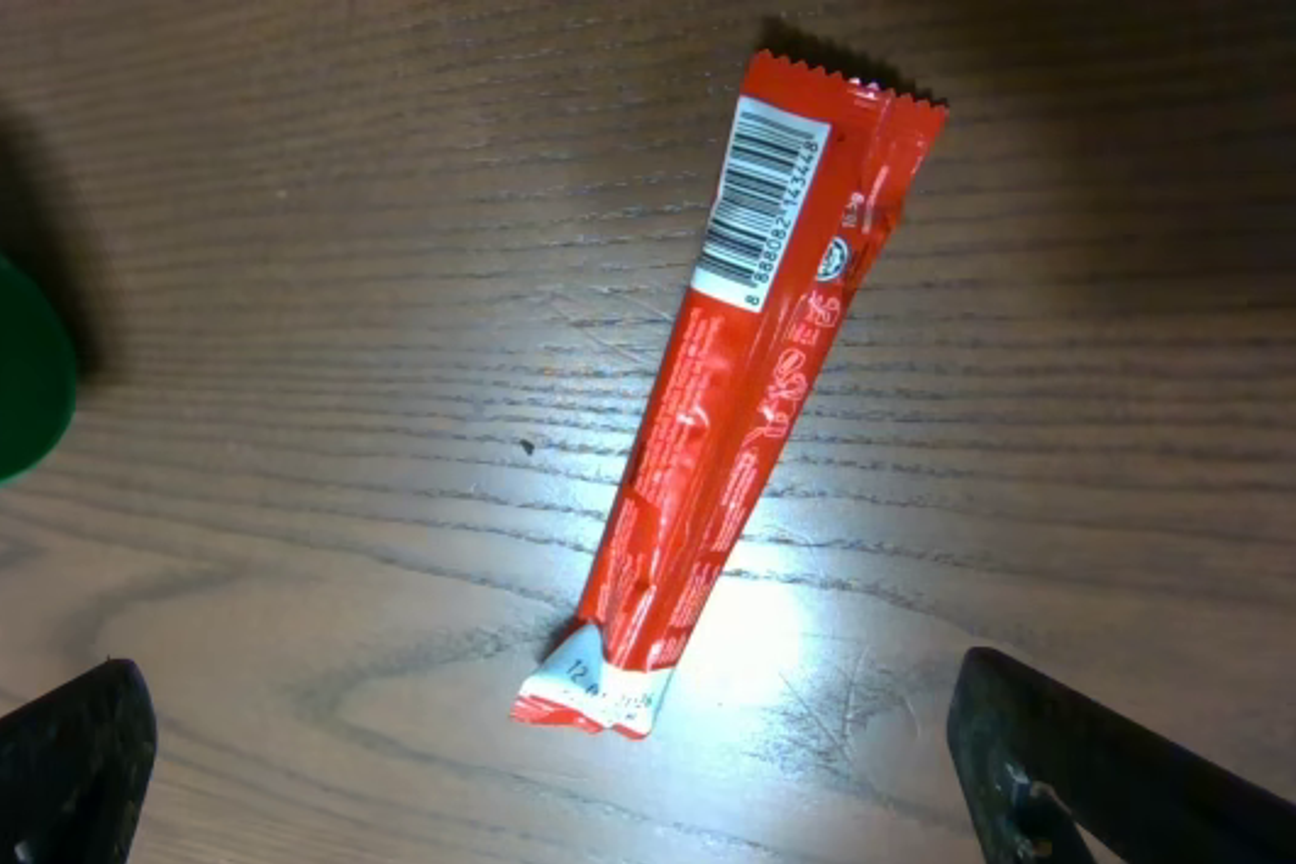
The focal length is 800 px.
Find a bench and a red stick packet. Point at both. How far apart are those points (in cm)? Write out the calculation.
Bench: at (252, 538), depth: about 22.0 cm
Red stick packet: at (743, 418), depth: about 15.0 cm
Gap in the image plane: about 12.2 cm
Depth gap = 22.0 - 15.0 = 7.0 cm
Distance = sqrt(gap in the image plane^2 + depth gap^2) = sqrt(12.2^2 + 7.0^2) = 14.1 cm
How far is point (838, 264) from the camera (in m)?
0.138
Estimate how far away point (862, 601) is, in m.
0.167
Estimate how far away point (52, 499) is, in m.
0.242
